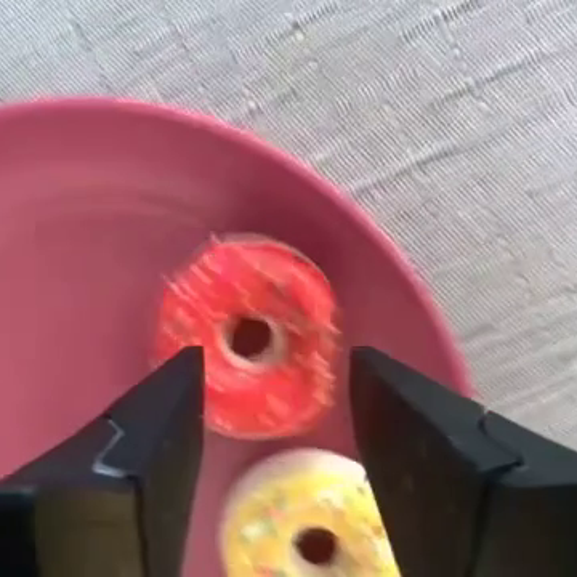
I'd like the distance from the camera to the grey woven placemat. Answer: Approximately 14.4cm.
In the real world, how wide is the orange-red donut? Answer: Around 4.7cm, I'd say.
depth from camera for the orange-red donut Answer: 13.3cm from the camera.
